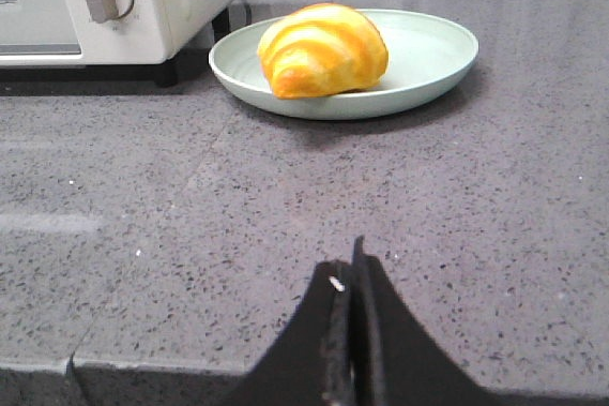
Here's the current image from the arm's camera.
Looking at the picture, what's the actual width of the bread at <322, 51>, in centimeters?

7.8 centimeters wide.

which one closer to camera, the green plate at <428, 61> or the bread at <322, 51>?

the bread

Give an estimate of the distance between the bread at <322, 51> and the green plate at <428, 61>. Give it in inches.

Roughly 5.4 inches.

